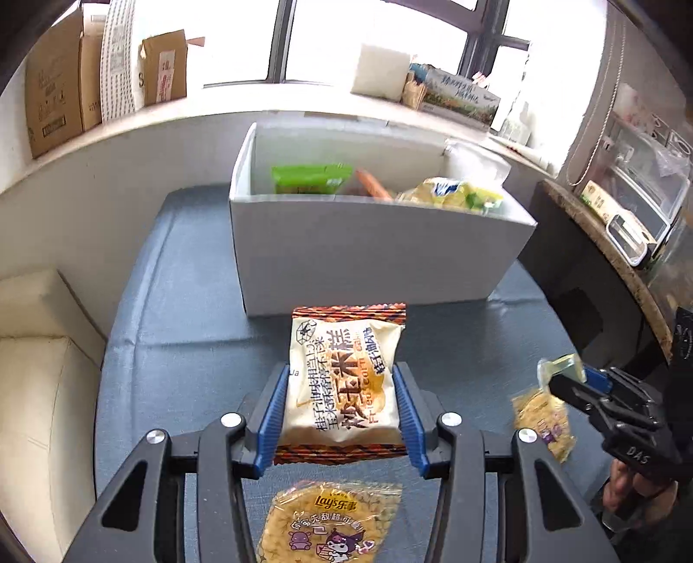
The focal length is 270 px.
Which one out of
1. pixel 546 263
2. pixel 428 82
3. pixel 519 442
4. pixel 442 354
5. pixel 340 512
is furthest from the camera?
pixel 546 263

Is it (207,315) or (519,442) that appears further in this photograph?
(207,315)

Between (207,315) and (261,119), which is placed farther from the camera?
(261,119)

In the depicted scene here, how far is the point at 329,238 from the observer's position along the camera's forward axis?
18.6 cm

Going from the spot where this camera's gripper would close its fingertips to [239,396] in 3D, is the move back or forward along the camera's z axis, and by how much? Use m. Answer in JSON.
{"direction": "forward", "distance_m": 0.057}

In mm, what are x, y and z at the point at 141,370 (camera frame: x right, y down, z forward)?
(-174, 61, 178)

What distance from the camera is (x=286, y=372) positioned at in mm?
115

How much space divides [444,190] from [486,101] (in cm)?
69.8

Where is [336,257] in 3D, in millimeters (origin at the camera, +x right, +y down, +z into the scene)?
(-4, -33, 201)

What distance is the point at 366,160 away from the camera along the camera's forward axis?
1.105ft

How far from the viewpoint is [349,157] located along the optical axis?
0.329 meters

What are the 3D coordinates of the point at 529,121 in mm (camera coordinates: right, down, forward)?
(581, -554, 529)

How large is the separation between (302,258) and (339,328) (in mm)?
86

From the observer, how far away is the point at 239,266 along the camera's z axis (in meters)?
0.188

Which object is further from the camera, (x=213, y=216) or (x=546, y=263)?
(x=546, y=263)

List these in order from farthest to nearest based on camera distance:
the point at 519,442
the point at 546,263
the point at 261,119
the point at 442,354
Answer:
the point at 546,263 → the point at 261,119 → the point at 442,354 → the point at 519,442

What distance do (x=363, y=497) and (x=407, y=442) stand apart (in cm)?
10.0

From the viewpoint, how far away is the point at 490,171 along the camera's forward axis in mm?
371

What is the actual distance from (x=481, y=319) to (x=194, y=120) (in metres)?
0.489

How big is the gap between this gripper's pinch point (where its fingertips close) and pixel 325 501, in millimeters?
92

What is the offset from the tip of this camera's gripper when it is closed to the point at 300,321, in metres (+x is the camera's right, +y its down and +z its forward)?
(-0.021, -0.024, 0.005)

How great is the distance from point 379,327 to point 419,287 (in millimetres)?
144

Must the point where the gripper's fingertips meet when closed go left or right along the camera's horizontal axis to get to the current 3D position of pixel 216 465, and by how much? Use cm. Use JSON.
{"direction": "left", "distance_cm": 3.3}

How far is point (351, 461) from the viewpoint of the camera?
0.322ft

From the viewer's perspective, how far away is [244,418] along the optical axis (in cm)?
7.9

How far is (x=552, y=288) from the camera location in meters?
1.001
